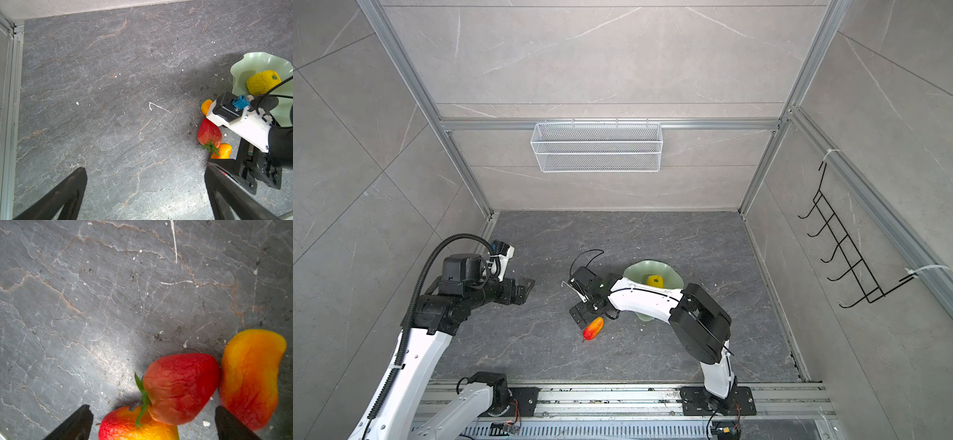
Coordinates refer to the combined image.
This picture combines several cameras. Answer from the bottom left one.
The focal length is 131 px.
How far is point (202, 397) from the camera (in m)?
0.108
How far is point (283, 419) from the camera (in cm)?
13.4
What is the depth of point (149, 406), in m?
0.111
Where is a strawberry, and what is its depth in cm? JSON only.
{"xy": [180, 389], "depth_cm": 10.4}
